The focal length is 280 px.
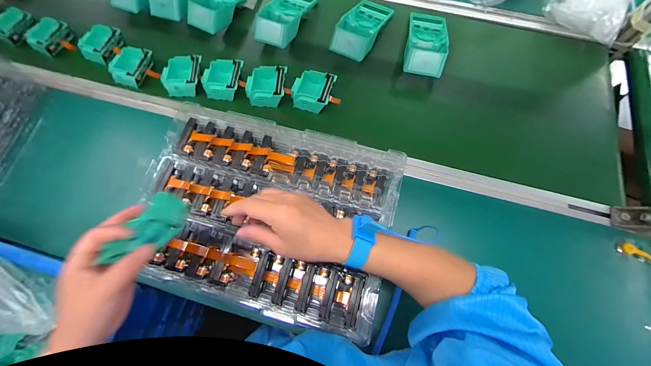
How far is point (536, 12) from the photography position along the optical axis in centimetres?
67.0

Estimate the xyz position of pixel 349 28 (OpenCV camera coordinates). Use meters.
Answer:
(0.054, -0.348, 0.625)

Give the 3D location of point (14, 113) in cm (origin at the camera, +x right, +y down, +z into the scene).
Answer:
(-59.3, -13.3, 52.8)

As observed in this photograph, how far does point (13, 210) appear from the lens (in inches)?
20.72

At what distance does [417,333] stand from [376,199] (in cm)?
18.7

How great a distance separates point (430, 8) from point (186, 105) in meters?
0.629

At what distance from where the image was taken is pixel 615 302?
0.462m

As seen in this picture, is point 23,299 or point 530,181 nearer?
point 23,299

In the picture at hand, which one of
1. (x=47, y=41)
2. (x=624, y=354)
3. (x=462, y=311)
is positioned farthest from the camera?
(x=47, y=41)

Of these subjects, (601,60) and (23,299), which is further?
(601,60)

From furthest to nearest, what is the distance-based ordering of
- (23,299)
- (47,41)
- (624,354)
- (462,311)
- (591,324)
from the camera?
(47,41) > (591,324) > (624,354) > (23,299) > (462,311)

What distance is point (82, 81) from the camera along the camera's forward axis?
0.590m

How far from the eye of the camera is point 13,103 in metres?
0.524

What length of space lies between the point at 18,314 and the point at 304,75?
567 millimetres

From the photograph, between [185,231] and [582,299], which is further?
[582,299]

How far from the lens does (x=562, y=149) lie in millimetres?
663

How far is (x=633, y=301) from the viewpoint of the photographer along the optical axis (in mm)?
441

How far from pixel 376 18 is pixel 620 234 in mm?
635

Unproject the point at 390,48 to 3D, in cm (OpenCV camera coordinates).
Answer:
(15.1, -31.3, 64.3)

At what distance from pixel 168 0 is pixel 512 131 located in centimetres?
94.1

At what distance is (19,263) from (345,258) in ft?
1.794

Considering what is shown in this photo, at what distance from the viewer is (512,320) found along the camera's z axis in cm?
28.2

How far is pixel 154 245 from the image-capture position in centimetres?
29.5
